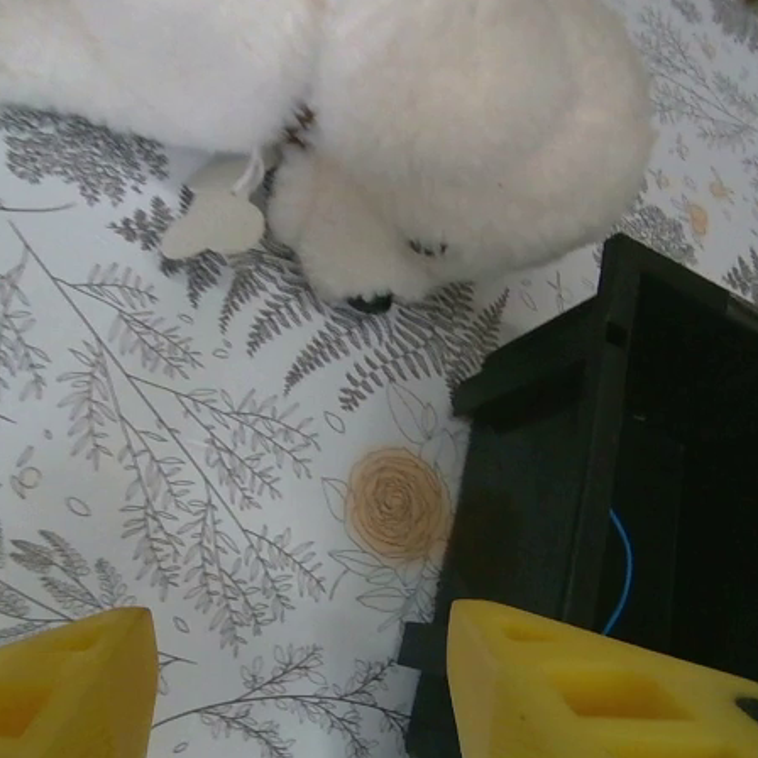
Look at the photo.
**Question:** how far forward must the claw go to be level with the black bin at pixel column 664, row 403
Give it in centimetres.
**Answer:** About 15.4 centimetres.

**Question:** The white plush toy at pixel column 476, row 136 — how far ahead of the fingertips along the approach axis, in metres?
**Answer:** About 0.097 metres.

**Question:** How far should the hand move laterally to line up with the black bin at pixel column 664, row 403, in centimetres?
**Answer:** Right by 14.1 centimetres.

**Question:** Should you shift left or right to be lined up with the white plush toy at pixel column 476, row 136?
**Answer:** Right.

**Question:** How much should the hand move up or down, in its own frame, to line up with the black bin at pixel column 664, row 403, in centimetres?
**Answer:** Down by 4.0 centimetres.

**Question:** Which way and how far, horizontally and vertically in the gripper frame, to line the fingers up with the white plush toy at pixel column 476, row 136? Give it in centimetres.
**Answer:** Right by 4.2 centimetres and up by 5.9 centimetres.

